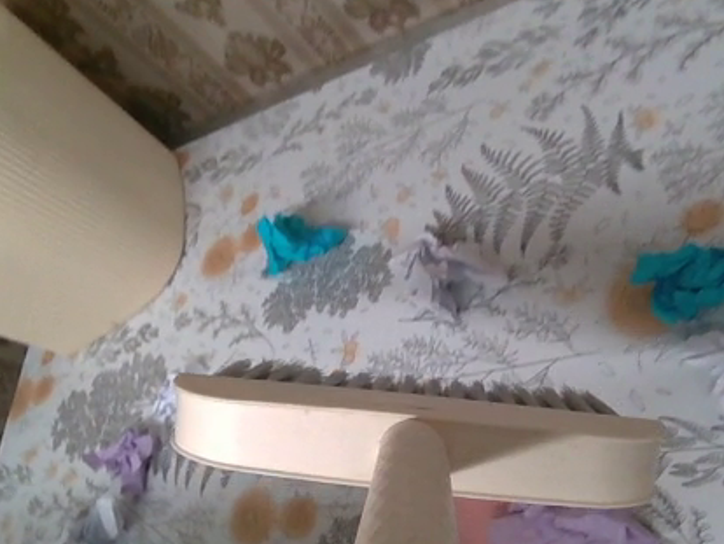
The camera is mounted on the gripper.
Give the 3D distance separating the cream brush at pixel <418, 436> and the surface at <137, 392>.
I get 46.5 centimeters.
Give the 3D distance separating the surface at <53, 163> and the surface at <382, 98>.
I get 26.3 centimeters.
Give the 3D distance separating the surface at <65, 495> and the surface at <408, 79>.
I get 46.0 centimeters.
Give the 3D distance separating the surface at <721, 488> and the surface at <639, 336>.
I get 8.9 centimeters.
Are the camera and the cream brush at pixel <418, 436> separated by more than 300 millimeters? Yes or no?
no
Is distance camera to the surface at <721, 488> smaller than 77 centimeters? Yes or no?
yes
